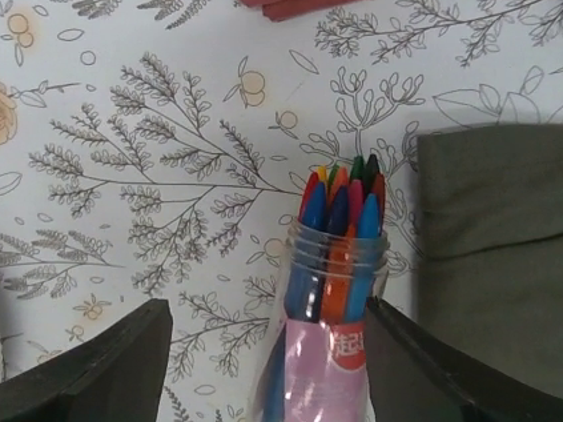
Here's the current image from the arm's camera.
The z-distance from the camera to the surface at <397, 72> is 20.3 centimetres.
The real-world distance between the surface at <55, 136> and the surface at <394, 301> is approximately 16.4 centimetres.
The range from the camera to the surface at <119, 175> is 22.8 centimetres.
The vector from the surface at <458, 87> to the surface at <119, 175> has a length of 14.3 centimetres.
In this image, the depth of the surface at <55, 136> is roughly 22.7 centimetres.
